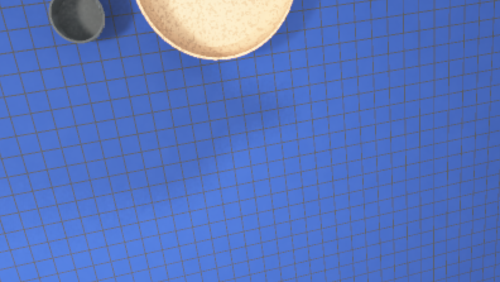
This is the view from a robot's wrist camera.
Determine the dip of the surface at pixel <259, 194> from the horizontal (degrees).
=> approx. 0°
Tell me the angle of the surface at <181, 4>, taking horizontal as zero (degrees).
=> approx. 0°
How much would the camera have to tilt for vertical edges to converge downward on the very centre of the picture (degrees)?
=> approx. 18°
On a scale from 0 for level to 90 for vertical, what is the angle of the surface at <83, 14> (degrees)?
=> approx. 0°
